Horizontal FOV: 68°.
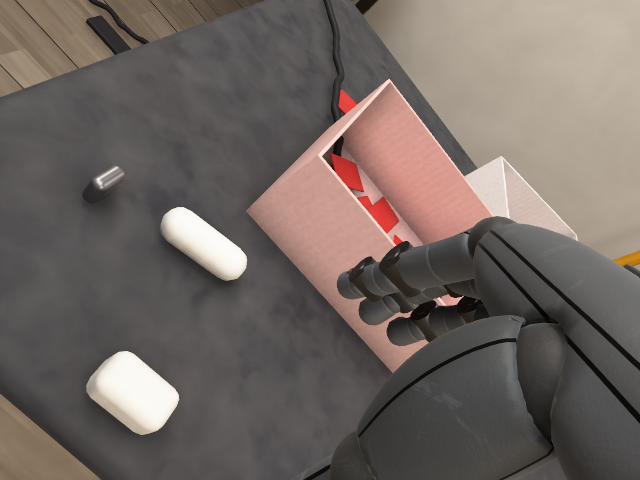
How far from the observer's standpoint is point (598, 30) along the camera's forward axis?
1.858 metres

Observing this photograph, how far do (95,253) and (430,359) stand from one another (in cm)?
36.4

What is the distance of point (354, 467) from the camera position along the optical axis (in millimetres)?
87

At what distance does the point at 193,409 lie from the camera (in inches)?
15.25

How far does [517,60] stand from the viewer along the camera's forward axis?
6.648 feet

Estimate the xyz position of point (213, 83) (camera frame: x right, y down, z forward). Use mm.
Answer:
(-127, -187, 566)

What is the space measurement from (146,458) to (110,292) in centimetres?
12.9

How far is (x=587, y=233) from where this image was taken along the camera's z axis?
91.55 inches

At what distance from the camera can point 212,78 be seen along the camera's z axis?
1.866 ft

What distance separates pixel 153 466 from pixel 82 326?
0.116 meters

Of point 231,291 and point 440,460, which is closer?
point 440,460

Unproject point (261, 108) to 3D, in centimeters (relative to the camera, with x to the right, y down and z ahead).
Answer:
(-7.5, -16.9, 60.9)

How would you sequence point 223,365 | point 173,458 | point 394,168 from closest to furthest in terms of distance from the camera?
1. point 173,458
2. point 223,365
3. point 394,168

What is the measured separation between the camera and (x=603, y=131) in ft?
6.721

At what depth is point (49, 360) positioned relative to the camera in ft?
1.089

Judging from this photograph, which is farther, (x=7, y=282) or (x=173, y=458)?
(x=173, y=458)

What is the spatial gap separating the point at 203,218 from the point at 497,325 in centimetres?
42.3

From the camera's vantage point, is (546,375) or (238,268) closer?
(546,375)

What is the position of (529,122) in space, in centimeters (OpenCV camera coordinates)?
(94.8, -53.1, 214.6)

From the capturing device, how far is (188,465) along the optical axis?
0.367 meters

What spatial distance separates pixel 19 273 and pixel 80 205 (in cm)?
7.6

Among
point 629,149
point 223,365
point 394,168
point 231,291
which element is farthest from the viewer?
point 629,149

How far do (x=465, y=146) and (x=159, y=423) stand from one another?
2.232 m
